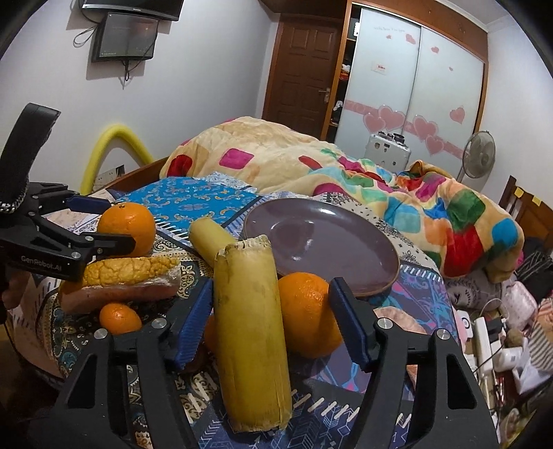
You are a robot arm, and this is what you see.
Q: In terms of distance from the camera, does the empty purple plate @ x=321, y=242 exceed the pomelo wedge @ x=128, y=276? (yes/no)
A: Yes.
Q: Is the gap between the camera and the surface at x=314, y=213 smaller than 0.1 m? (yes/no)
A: No.
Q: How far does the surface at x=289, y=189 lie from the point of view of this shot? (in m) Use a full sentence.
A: The camera is separated from the surface at x=289, y=189 by 0.499 m.
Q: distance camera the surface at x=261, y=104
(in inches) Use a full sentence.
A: In camera coordinates, the surface at x=261, y=104 has a depth of 96.2 in.
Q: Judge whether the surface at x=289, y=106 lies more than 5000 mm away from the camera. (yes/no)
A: No.
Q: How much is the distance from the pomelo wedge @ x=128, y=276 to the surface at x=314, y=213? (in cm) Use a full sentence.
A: The direct distance between the pomelo wedge @ x=128, y=276 and the surface at x=314, y=213 works out to 25.9 cm.
